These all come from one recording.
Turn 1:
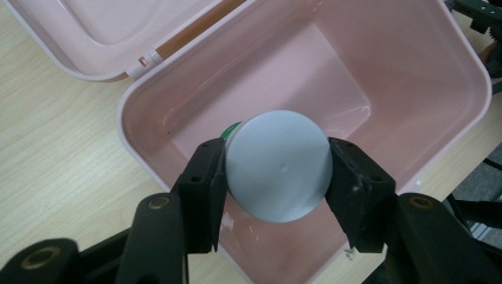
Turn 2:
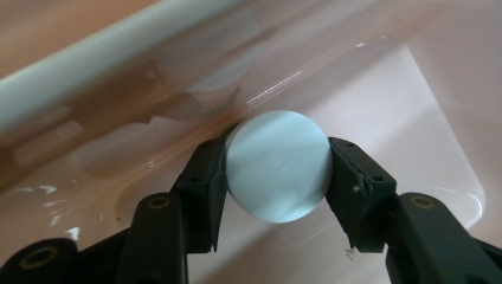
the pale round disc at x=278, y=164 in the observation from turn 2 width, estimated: 4 cm
